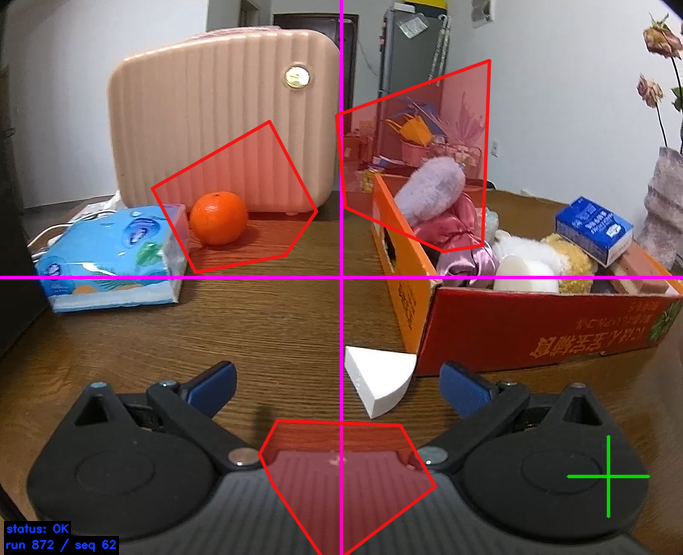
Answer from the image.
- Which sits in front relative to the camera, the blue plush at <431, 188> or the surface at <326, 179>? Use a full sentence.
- Weighing the blue plush at <431, 188> against the surface at <326, 179> for camera distance, the nearer is the blue plush at <431, 188>.
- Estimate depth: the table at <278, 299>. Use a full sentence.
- Relative to the camera, the table at <278, 299> sits at a depth of 26.2 cm.
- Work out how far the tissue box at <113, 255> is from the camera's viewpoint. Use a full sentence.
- Along the camera's viewing axis, the tissue box at <113, 255> is 21.1 cm out.
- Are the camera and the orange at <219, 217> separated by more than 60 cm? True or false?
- False.
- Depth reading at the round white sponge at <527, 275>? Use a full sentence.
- The round white sponge at <527, 275> is at a depth of 20.6 cm.
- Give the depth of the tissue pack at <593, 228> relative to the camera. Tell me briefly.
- The depth of the tissue pack at <593, 228> is 22.9 cm.
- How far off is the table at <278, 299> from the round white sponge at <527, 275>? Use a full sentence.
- A straight line from the round white sponge at <527, 275> to the table at <278, 299> would be 19.8 cm long.
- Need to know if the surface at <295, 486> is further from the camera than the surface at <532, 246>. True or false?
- False.
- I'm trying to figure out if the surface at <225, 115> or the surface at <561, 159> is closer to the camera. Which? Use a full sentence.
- For the surface at <225, 115> versus the surface at <561, 159>, closer to the camera is the surface at <225, 115>.
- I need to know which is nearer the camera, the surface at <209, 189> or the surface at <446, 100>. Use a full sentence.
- Of the two, the surface at <209, 189> and the surface at <446, 100>, the one nearest the camera is the surface at <209, 189>.
